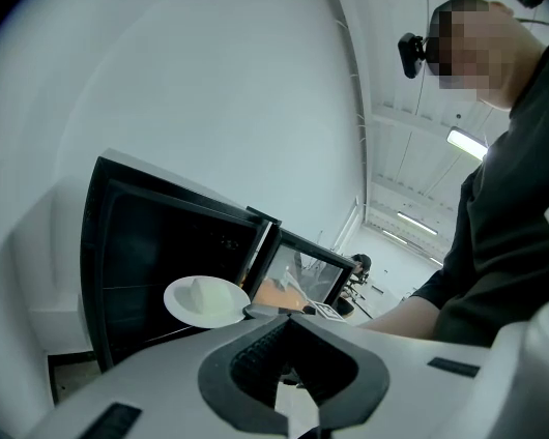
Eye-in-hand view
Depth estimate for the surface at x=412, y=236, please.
Looks like 3.87 metres.
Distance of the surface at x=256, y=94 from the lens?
About 0.79 metres from the camera.
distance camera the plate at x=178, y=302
Estimated at 0.21 metres.
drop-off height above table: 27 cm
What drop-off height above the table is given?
27 cm
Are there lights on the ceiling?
Yes, there are long lights on the ceiling.
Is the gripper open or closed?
It looks open.
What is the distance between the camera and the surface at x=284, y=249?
0.43 metres.
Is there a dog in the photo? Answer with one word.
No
